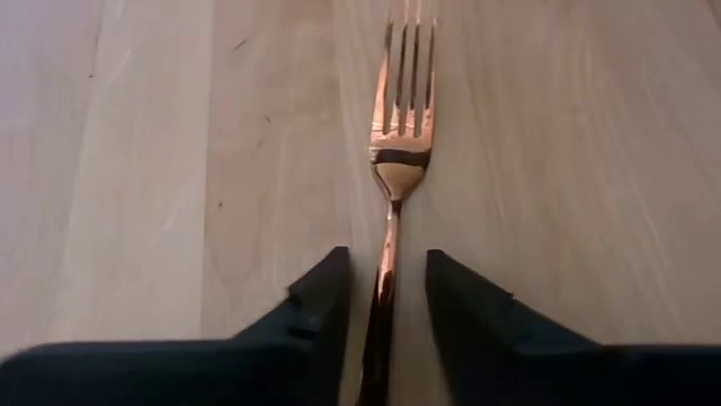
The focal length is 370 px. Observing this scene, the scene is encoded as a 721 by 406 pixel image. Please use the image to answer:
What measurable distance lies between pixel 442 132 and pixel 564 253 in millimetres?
50

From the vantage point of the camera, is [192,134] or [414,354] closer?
[414,354]

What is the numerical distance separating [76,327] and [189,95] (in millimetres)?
78

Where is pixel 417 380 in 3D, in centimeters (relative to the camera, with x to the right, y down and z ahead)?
(1.4, 4.5, 9.4)

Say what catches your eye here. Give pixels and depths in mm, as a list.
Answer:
- copper fork (402, 147): 110 mm

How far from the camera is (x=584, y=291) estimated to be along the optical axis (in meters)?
0.101

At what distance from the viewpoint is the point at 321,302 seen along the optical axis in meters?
0.071

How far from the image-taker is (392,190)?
0.347 feet

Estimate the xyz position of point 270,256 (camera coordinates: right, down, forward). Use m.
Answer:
(-0.026, 0.014, 0.104)

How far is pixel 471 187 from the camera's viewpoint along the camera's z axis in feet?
0.357

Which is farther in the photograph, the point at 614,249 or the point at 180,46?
the point at 180,46

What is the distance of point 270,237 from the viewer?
106 mm

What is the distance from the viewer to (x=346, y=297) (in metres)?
0.087

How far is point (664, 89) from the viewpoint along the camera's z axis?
0.385 feet

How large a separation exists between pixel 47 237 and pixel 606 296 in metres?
0.164

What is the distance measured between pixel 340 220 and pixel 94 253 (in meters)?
0.074

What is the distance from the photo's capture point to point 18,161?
0.385ft
